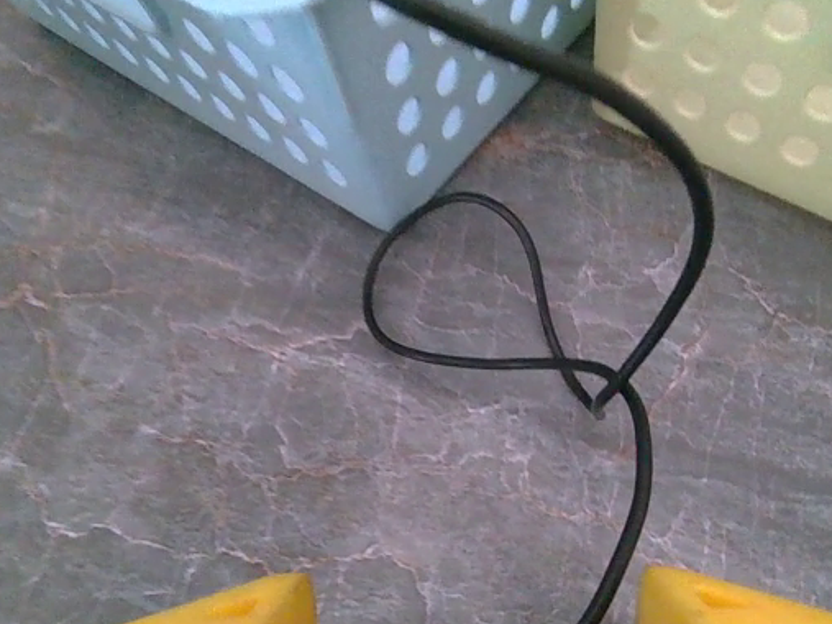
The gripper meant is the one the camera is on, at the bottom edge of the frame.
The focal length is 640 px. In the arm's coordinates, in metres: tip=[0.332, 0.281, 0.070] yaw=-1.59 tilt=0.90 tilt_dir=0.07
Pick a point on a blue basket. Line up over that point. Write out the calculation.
Blue basket: at (345, 92)
Spot straight below the gripper: (499, 620)
Gap right in the picture: about -0.025 m
Gap up in the picture: about 0.096 m
Picture right, in the arm's axes = (cos(yaw), sin(yaw)) = (cos(-1.59), sin(-1.59)) = (-0.019, -1.000)
Picture up, in the arm's axes = (-sin(yaw), cos(yaw)) = (1.000, -0.019)
Move = gap right * picture right + gap up * picture up = -0.025 * (-0.019, -1.000) + 0.096 * (1.000, -0.019) = (0.096, 0.023) m
Goal = tip + move = (0.332, 0.281) + (0.096, 0.023) = (0.428, 0.304) m
Distance to move = sqrt(0.096^2 + 0.023^2) = 0.099 m
Lined up before the move (within 0.02 m)? 0.099 >= 0.02, so no
